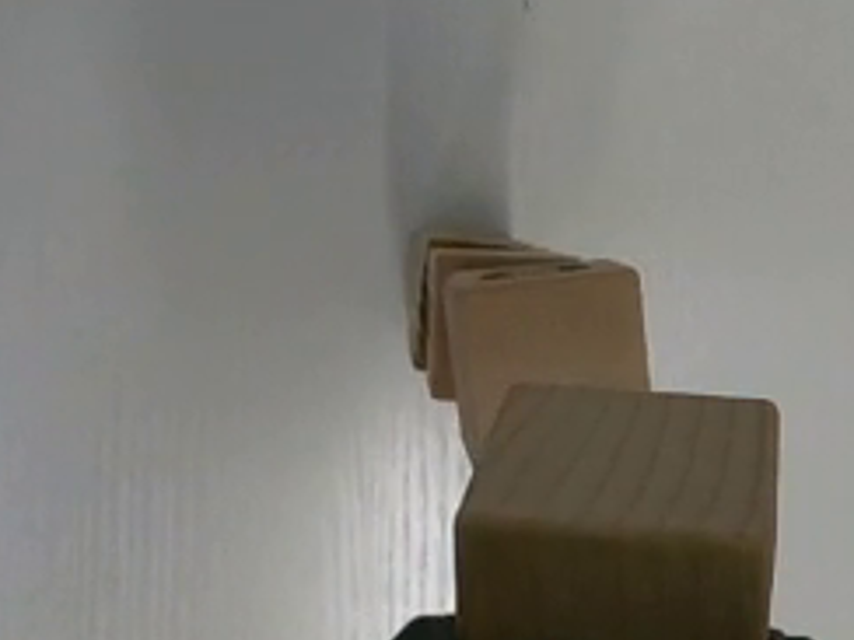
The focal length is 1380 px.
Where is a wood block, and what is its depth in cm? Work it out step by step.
Position in the image: (617, 522)
Edges: (456, 569), (767, 593)
Size in pixels = √((767 − 456)² + (593 − 569)²) = 312 px
Physical size ≈ 2.9 cm
Distance from the camera = focal length × physical size ÷ size in pixels = 1380 × 2.9 ÷ 312 = 12.8 cm
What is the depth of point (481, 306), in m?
0.215
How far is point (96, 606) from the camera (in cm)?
41.7
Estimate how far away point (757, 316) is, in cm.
43.9
